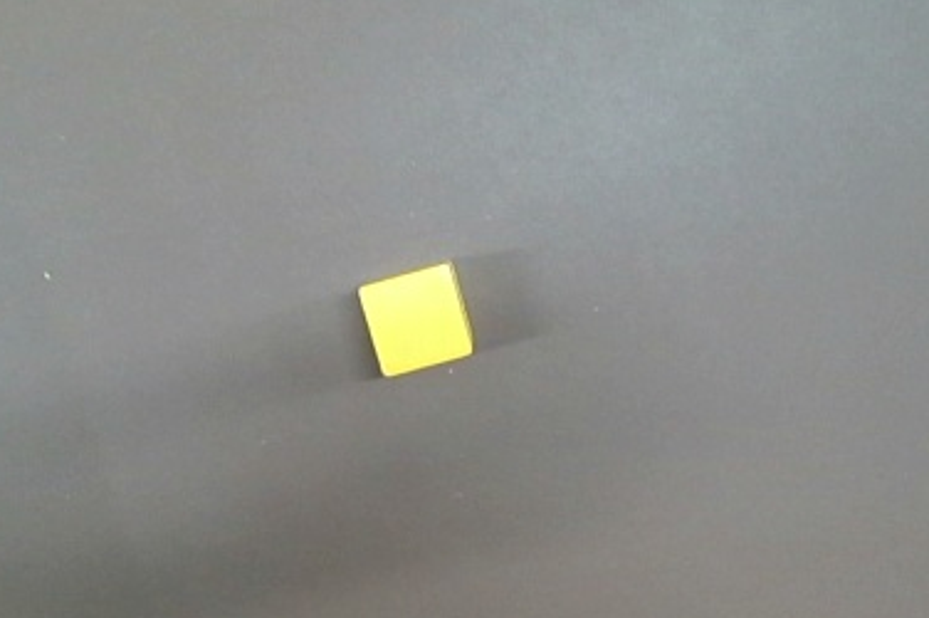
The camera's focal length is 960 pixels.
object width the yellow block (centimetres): 5
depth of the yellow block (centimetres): 51
